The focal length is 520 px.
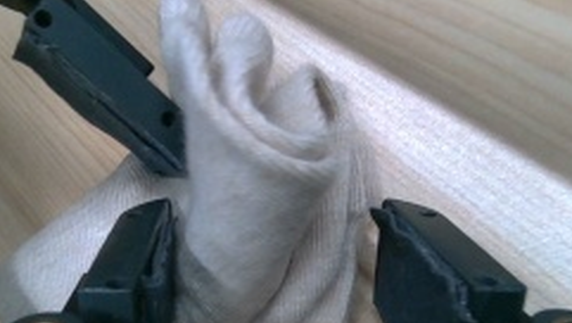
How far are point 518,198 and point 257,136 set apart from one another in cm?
6.6

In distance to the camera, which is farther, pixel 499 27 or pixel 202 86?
pixel 499 27

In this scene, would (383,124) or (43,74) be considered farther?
(383,124)

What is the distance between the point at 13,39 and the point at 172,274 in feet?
0.42

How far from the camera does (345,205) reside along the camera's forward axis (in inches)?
3.83

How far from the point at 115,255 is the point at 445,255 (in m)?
0.04

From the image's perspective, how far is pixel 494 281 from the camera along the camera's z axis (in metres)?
0.07

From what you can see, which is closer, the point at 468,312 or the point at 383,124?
the point at 468,312

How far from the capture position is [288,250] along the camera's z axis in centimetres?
8.2

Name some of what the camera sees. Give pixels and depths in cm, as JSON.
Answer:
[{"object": "soft peak", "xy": [252, 160], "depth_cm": 7.3}]

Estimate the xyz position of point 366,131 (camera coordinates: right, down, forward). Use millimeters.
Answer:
(19, -7, 127)

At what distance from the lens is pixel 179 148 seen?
0.303ft

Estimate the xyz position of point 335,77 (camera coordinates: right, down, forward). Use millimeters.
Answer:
(12, -21, 135)

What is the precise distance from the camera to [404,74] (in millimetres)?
132

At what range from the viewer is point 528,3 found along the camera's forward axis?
0.13m

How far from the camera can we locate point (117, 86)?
9.0 centimetres

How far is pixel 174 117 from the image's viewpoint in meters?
0.09

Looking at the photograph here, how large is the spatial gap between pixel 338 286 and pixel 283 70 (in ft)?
0.21
